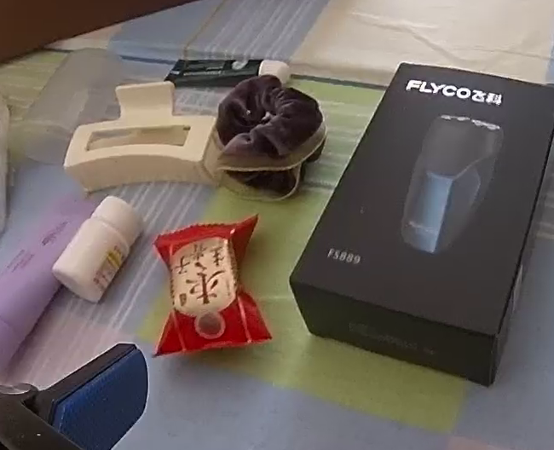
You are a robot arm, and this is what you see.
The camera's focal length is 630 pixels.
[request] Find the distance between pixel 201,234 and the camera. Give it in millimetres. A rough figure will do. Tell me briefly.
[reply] The depth is 286 millimeters.
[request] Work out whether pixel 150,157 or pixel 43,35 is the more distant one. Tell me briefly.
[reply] Pixel 43,35 is further.
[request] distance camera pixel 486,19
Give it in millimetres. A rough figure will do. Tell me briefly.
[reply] It's about 355 millimeters away.
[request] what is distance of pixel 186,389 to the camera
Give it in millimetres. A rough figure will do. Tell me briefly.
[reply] Around 271 millimeters.
